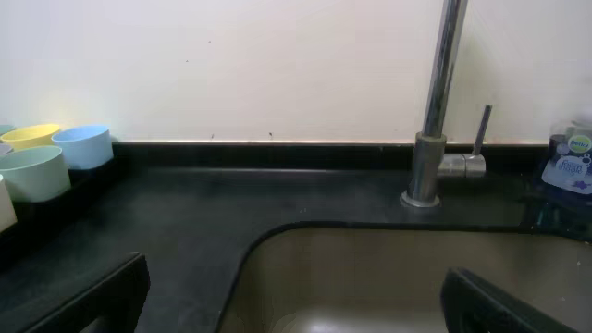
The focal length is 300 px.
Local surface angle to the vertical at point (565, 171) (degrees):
1
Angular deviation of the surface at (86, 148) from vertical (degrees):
6
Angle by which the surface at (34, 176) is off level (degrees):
87
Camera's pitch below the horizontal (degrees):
28
